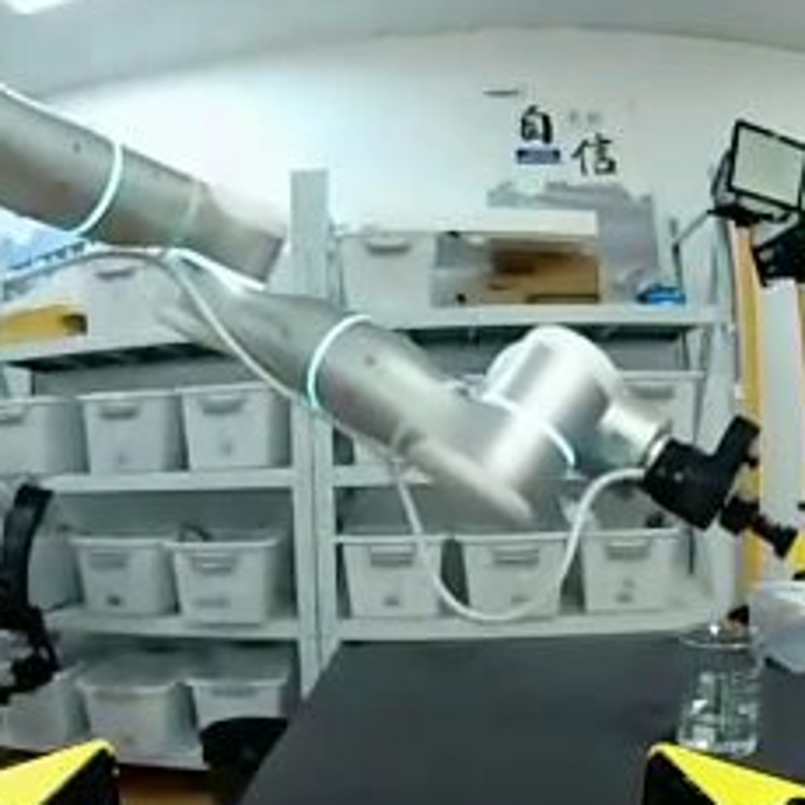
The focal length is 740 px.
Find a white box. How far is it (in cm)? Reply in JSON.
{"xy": [236, 421], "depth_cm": 200.3}
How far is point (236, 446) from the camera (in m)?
2.016
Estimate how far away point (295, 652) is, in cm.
226.4
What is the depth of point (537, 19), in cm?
233.2
